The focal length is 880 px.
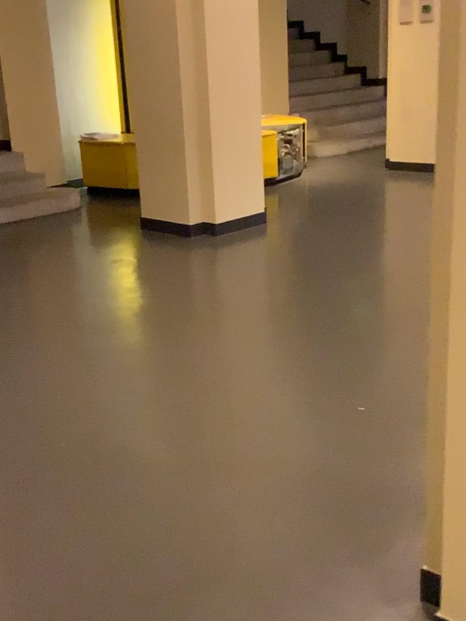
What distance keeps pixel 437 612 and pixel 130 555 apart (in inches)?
35.4

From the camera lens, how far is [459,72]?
1.77 m

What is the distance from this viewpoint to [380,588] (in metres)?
2.30

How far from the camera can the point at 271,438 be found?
10.4ft

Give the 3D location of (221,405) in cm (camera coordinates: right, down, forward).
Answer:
(-4, 37, 347)

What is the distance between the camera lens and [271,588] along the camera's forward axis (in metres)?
2.32

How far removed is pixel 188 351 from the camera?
4.05 m

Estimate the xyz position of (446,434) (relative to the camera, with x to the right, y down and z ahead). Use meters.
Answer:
(0.50, 0.29, 2.04)

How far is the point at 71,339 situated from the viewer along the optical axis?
4.29 m

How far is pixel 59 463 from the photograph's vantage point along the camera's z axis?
306cm

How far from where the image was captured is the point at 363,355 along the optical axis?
3.90m

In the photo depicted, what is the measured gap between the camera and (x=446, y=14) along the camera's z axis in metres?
1.78

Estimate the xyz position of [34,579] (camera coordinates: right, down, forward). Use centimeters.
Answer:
(-54, 73, 239)
